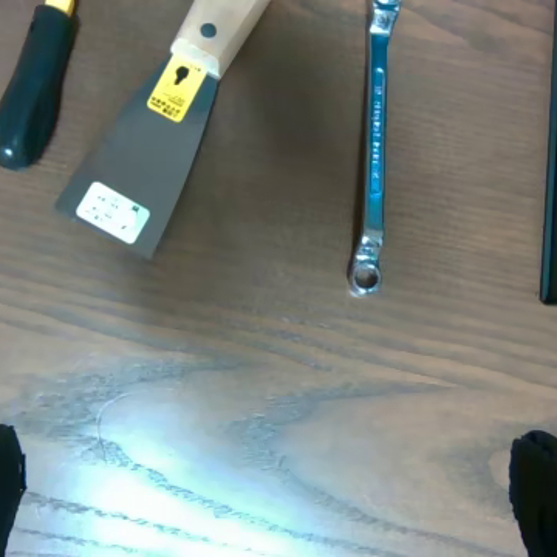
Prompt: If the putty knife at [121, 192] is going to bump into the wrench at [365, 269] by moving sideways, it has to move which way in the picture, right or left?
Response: right

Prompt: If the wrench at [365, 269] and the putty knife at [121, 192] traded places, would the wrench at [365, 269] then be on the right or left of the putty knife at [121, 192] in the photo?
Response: left

